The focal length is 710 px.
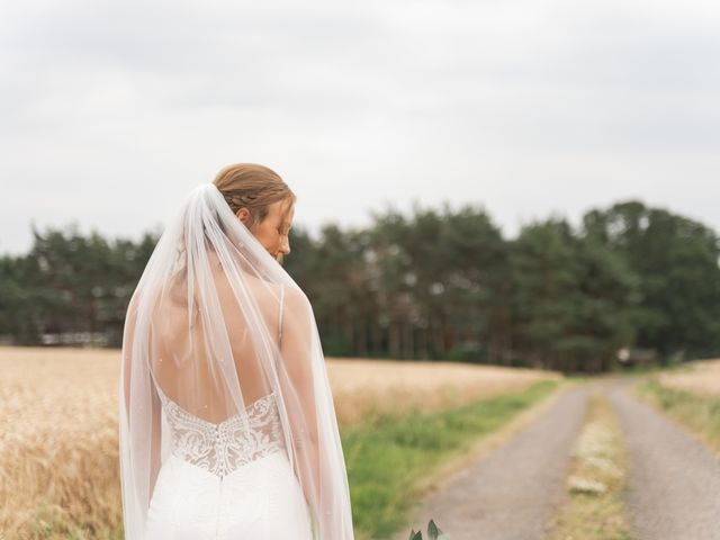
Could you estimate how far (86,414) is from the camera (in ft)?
18.1

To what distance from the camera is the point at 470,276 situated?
213ft

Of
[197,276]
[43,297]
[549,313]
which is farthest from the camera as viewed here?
[549,313]

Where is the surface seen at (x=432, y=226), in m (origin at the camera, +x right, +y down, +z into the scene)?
(6.59, -3.93, 64.50)

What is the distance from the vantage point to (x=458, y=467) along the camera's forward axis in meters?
10.7

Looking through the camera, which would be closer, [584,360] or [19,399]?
[19,399]

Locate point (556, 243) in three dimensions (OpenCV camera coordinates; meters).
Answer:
(17.08, -2.30, 61.78)

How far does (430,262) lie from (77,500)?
194 feet

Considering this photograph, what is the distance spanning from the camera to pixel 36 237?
152 ft

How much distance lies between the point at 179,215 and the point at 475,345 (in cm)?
6397

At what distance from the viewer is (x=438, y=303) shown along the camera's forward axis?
62688 mm

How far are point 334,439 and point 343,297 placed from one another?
193 feet

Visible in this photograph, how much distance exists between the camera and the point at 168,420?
2.68 meters

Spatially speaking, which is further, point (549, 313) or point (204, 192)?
point (549, 313)

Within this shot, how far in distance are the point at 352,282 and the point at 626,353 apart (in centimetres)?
3008

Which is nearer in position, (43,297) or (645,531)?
(645,531)

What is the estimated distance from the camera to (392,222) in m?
65.9

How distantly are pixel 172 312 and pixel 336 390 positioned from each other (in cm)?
1034

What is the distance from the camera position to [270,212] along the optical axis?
2.72 metres

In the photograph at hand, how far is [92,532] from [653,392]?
26049mm

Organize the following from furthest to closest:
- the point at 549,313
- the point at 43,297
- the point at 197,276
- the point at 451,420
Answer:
the point at 549,313, the point at 43,297, the point at 451,420, the point at 197,276

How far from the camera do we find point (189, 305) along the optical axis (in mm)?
2660

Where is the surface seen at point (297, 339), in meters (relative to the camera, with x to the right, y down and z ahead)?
(-0.23, 0.25, 2.59)
